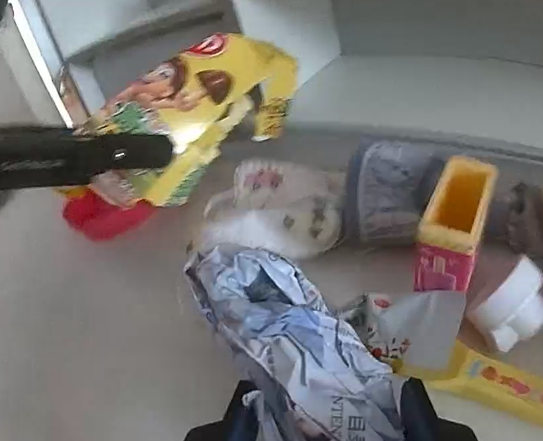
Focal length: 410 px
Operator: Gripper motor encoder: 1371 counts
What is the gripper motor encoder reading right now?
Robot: The gripper motor encoder reads 1371 counts.
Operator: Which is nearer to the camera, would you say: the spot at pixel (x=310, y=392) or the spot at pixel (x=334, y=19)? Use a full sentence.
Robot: Looking at the spot at pixel (x=310, y=392) and the spot at pixel (x=334, y=19), what sits nearer the lens is the spot at pixel (x=310, y=392).
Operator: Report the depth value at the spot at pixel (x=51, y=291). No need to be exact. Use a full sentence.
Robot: In this image, the depth of the spot at pixel (x=51, y=291) is roughly 0.24 metres.
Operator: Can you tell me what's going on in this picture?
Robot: Dark gripper fingers reach in at the bottom around a crumpled printed wrapper, with other odds and ends such as a small box, a white cap-like piece and colourful packaging scattered on a pale surface.
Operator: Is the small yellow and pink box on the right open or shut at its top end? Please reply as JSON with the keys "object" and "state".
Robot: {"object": "small yellow and pink box", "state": "open"}
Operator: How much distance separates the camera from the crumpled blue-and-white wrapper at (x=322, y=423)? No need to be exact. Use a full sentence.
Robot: The picture puts the crumpled blue-and-white wrapper at (x=322, y=423) at a depth of 0.09 metres.
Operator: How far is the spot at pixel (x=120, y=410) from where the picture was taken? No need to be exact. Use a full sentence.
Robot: The estimated depth of the spot at pixel (x=120, y=410) from the camera is 0.15 metres.
